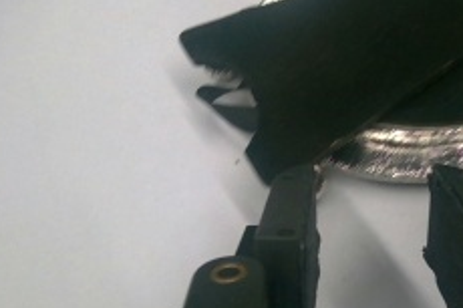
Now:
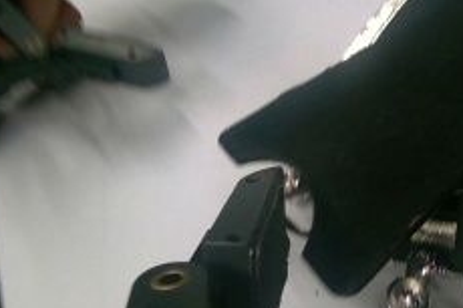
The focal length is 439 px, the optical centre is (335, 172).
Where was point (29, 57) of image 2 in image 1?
out of view
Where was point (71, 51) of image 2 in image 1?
out of view
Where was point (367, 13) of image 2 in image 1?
out of view
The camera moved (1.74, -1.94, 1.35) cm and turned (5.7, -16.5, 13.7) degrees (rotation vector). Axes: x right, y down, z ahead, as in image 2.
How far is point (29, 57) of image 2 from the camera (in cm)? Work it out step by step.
Match in image 1: out of view, so can't triangulate
Depth by eye ≈ 17.7 cm
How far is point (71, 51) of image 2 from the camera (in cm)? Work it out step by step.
Match in image 1: out of view, so can't triangulate
Depth by eye ≈ 18.0 cm
